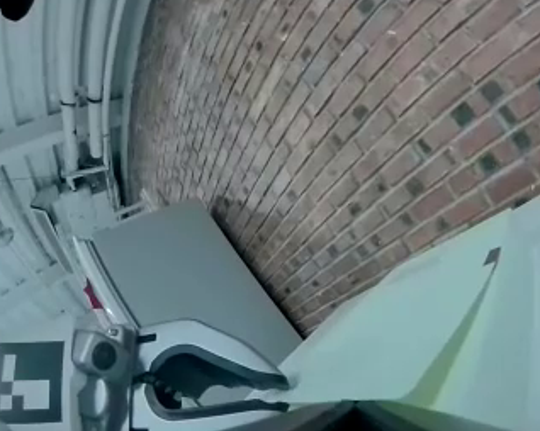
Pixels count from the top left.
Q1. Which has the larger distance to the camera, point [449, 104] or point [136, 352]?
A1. Point [449, 104].

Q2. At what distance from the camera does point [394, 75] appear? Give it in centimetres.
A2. About 53.5 cm.

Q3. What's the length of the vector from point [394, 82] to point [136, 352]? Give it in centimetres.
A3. About 66.7 cm.

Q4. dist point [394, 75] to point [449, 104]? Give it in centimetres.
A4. About 14.5 cm.

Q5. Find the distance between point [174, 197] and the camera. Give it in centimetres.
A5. About 166.8 cm.

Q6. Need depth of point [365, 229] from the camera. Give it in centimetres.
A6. About 71.2 cm.

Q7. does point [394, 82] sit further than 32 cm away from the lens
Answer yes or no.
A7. Yes.

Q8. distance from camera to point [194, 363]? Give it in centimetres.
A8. About 17.5 cm.

